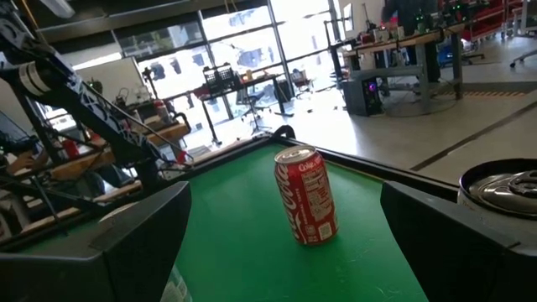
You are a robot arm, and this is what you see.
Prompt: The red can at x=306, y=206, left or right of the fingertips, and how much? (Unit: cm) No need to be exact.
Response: right 3

